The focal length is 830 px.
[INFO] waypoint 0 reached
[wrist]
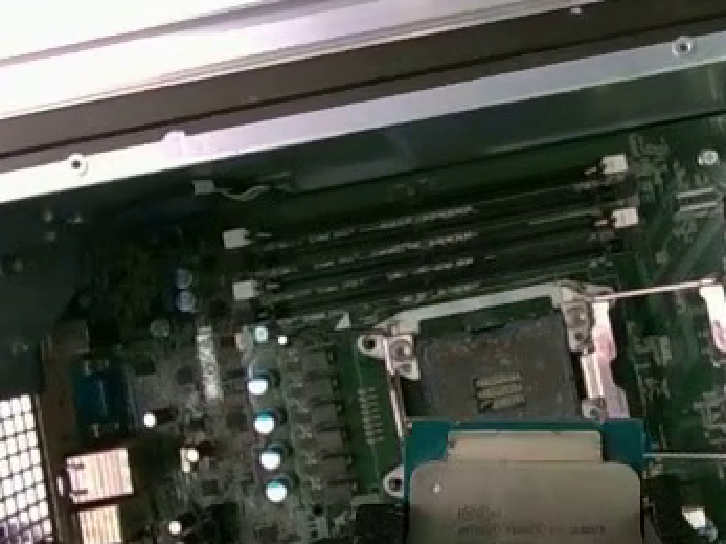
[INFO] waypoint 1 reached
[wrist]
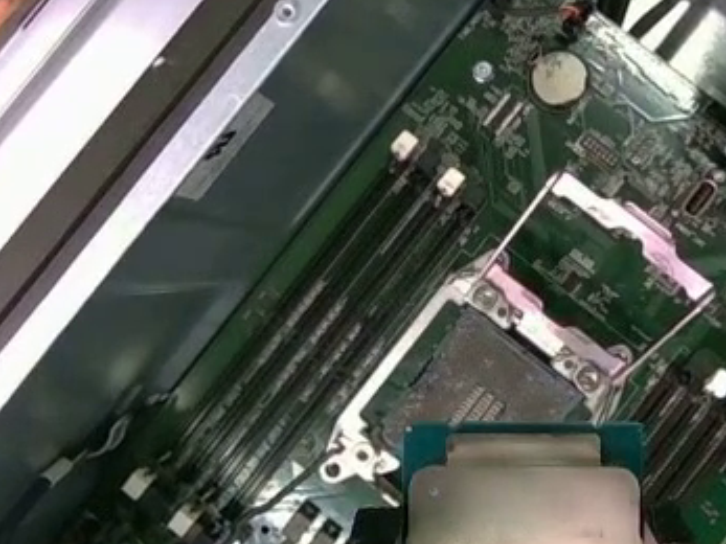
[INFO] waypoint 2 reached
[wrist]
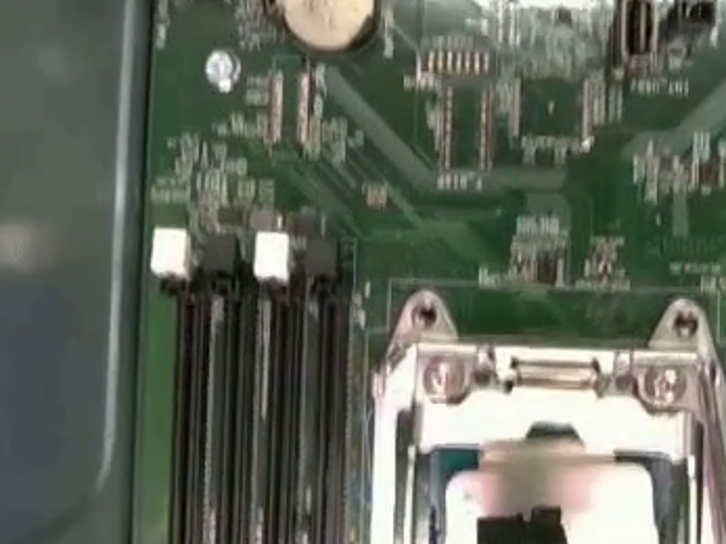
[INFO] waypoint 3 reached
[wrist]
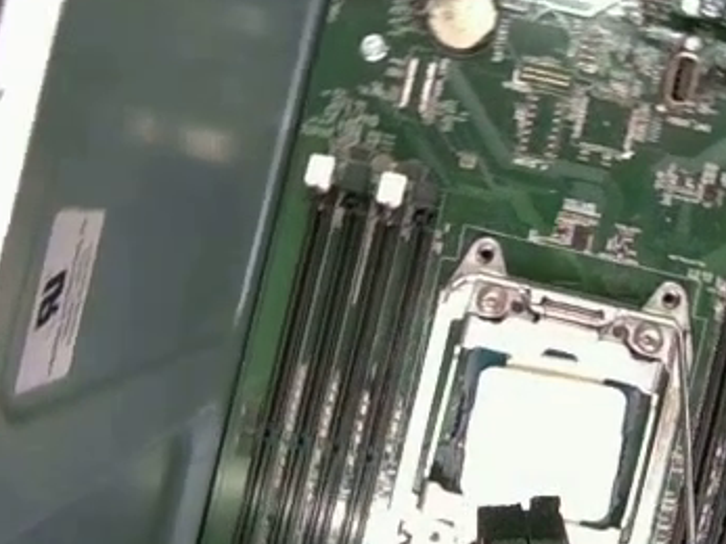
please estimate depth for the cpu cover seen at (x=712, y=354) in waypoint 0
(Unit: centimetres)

31.3 cm.

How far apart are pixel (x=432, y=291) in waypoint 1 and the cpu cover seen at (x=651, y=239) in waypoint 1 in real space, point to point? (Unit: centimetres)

8.1 cm.

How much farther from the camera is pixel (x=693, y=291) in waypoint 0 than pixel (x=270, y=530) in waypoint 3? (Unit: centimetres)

6.0 cm.

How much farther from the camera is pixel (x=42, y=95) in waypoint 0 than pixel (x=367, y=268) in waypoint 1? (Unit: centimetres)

7.2 cm.

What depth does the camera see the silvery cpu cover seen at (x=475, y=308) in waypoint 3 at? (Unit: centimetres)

23.8 cm.

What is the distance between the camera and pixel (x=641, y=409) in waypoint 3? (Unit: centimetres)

23.2 cm.

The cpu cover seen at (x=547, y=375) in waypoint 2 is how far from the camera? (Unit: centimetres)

17.2 cm.

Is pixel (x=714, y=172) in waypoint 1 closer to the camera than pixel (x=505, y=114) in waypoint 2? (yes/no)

No.

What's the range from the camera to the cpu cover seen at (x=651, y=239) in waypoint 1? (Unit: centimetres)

28.7 cm.

